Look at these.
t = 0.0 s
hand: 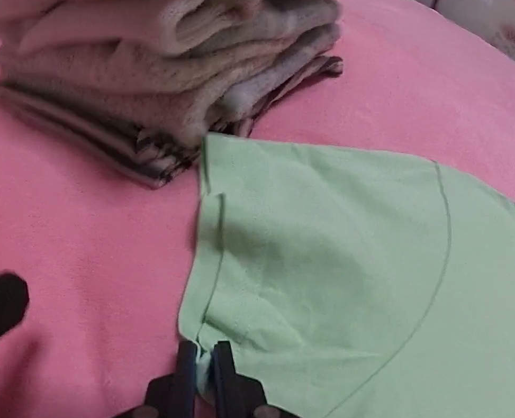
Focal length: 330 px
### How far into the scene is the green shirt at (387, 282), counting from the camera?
approx. 15.3 cm

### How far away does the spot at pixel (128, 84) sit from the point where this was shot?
approx. 14.5 cm

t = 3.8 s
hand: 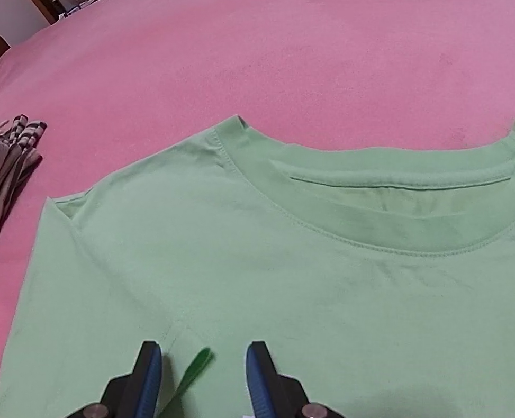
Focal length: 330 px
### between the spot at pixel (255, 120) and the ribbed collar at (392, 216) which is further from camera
the spot at pixel (255, 120)

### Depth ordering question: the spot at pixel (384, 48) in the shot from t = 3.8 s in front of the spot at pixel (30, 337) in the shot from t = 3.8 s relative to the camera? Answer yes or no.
no

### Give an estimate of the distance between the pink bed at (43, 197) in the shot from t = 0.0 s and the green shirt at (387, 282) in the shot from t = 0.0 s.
approx. 19.5 cm

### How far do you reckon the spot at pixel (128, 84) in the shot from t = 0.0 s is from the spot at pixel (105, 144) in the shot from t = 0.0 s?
approx. 4.9 cm

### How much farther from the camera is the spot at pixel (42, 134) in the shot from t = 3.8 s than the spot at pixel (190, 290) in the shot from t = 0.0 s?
19.6 cm

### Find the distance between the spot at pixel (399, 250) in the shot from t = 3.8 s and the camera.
approx. 13.2 cm

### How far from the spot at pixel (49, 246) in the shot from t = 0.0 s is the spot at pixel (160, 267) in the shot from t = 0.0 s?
approx. 6.2 cm

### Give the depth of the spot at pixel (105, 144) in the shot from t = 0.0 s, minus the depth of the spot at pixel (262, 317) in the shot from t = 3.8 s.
4.9 cm

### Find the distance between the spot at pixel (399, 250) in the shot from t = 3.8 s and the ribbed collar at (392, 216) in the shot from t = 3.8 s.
approx. 1.7 cm

